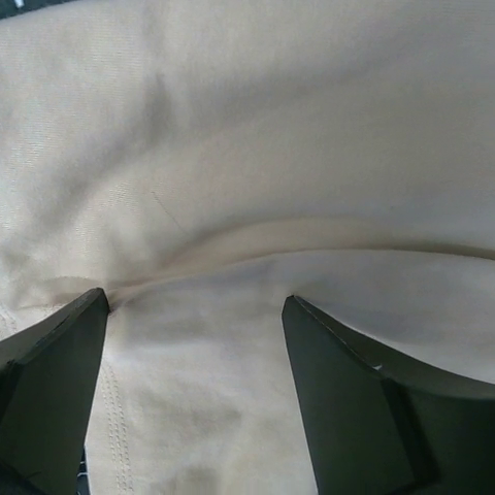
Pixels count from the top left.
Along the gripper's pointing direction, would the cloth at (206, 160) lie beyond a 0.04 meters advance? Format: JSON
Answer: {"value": false}
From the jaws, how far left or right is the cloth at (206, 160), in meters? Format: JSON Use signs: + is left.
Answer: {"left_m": -0.005}
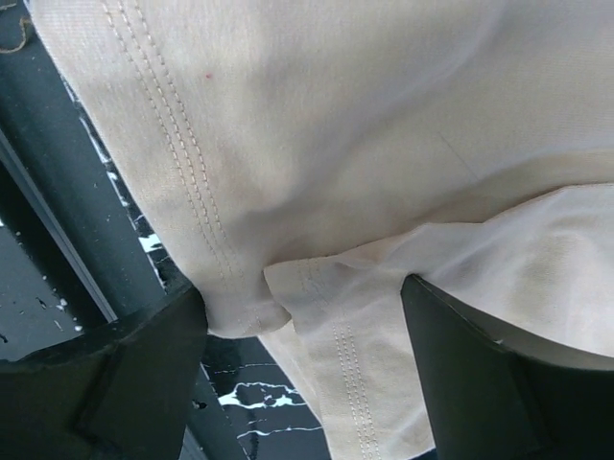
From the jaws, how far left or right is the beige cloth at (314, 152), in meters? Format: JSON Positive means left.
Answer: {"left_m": -0.003}
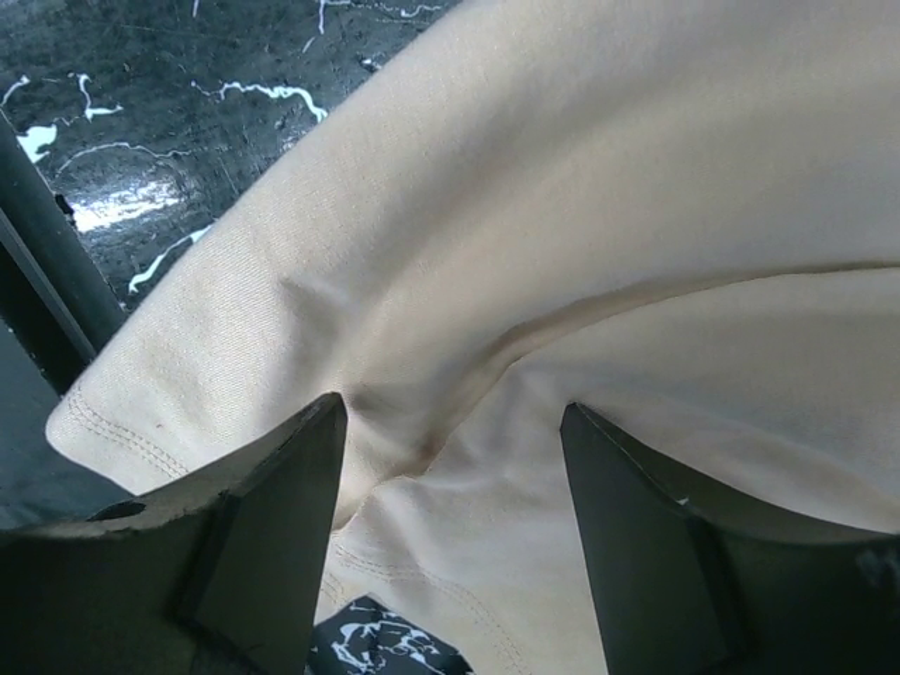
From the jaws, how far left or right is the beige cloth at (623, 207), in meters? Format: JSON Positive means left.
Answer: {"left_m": -0.038}
